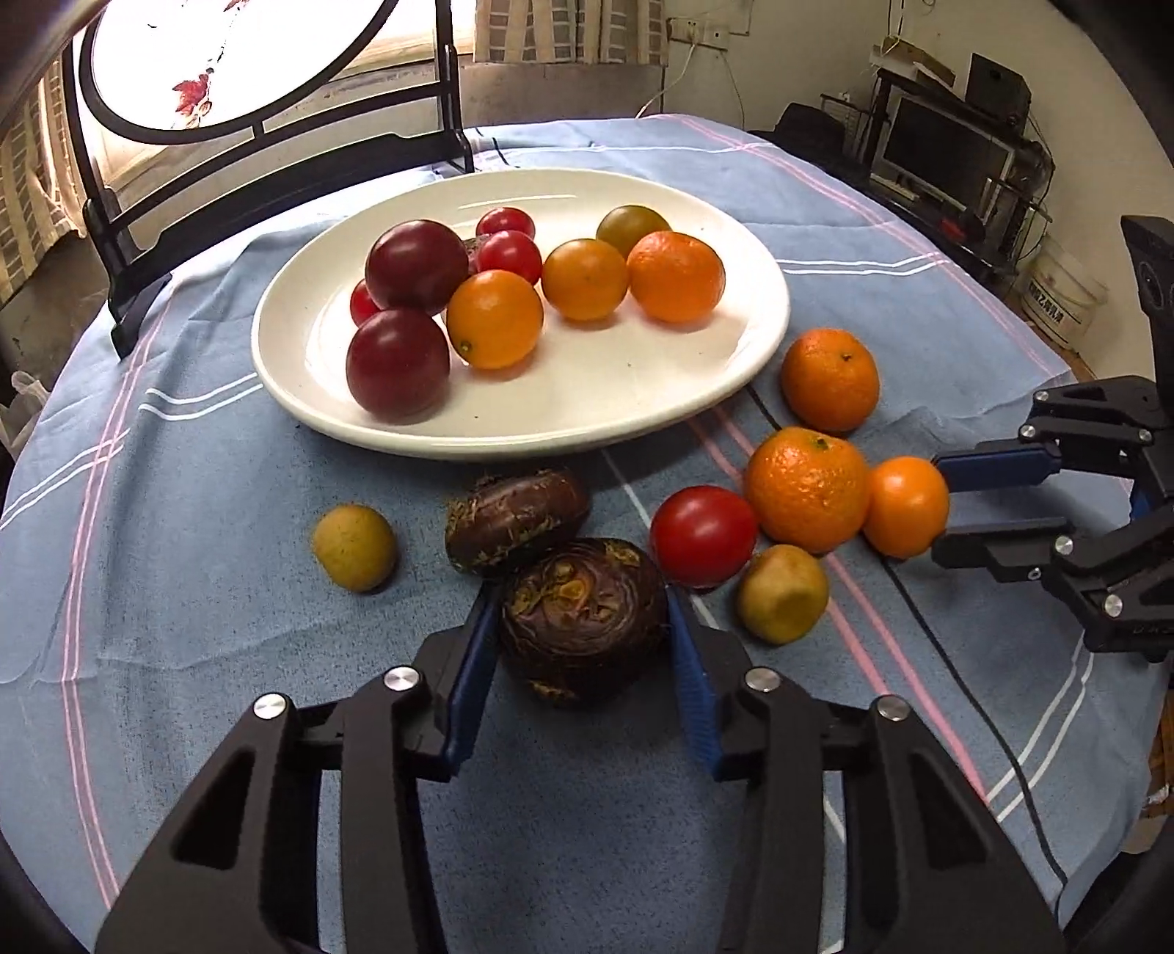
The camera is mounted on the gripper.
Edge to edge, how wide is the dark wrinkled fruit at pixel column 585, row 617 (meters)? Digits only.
0.040

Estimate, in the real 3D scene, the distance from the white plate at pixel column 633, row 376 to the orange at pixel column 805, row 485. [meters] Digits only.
0.082

